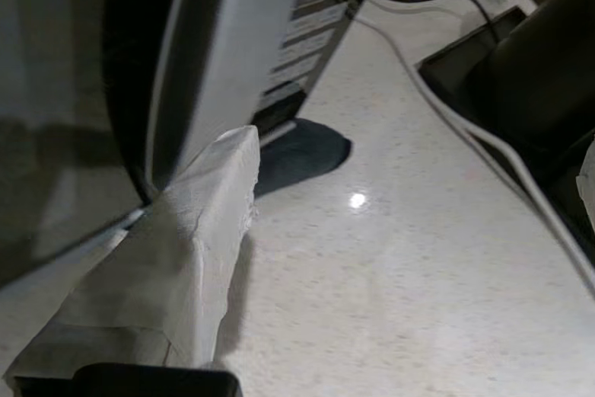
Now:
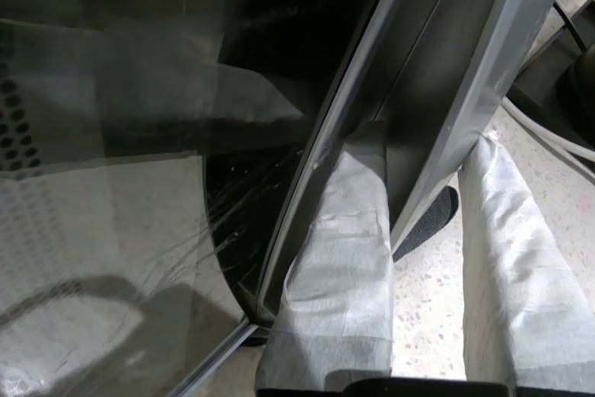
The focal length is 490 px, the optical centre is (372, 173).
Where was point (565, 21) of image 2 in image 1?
[487, 20]
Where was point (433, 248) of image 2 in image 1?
[327, 186]
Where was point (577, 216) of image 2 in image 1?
[460, 181]
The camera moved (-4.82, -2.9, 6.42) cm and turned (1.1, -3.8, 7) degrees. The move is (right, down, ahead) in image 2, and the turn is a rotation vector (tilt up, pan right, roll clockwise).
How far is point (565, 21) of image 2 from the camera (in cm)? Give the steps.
Match in image 1: (487, 20)
Lens distortion: small
Without the rotation = (487, 20) rotated by (-1.1, 3.8, -7) degrees = (502, 13)
Disparity in x = 502 - 565 = -63 px
Pixels from centre = 502 - 372 = 130 px
Depth = (focal length * move right - pixels from centre * move ahead) / disparity = (490 * (-4.82) - 130 * 6.42) / (-63) = (-2361.8 - 834.6) / (-63) = -3196.4 / (-63) = 50.7 cm
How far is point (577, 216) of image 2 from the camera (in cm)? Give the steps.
Match in image 1: (460, 181)
Lens distortion: small
Without the rotation = (460, 181) rotated by (-1.1, 3.8, -7) degrees = (495, 178)
Disparity in x = 495 - 577 = -82 px
Pixels from centre = 495 - 372 = 123 px
Depth = (focal length * move right - pixels from centre * move ahead) / disparity = (490 * (-4.82) - 123 * 6.42) / (-82) = (-2361.8 - 789.66) / (-82) = -3151.46 / (-82) = 38.4 cm
